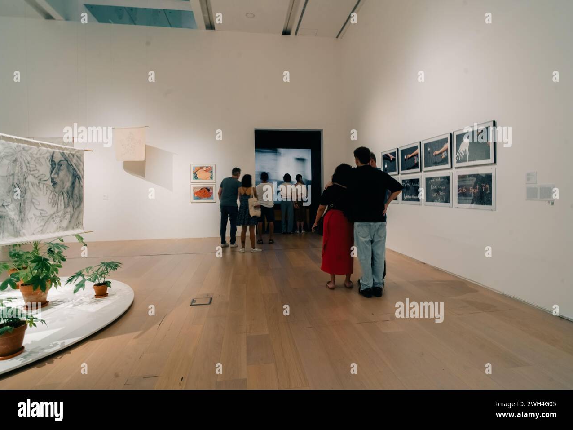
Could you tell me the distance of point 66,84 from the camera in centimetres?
821

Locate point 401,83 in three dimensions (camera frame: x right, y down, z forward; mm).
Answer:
(2225, -2552, 5701)

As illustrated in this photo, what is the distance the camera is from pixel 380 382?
1.91 m

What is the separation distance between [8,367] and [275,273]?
3.16 metres

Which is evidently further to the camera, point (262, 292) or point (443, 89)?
point (443, 89)

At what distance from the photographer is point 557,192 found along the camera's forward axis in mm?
2825

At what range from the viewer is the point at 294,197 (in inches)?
364

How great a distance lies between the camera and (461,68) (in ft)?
13.4

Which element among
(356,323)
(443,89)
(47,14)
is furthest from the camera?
(47,14)

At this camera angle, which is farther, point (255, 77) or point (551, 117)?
point (255, 77)

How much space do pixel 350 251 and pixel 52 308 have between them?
354 centimetres

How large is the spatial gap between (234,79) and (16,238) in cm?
721

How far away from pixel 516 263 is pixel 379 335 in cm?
198

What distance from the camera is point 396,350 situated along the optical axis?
2305mm

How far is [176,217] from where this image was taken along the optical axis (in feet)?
28.5

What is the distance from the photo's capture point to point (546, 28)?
9.46ft

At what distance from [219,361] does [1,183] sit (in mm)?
2896

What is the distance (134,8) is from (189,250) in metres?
6.75

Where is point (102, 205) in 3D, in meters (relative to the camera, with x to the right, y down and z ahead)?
(-5.27, -0.27, 8.40)

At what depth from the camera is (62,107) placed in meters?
8.21

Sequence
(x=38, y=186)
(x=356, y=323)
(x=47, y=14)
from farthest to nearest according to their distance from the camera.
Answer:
(x=47, y=14), (x=38, y=186), (x=356, y=323)

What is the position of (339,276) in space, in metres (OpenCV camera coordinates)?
(0.83, 0.95, 4.57)
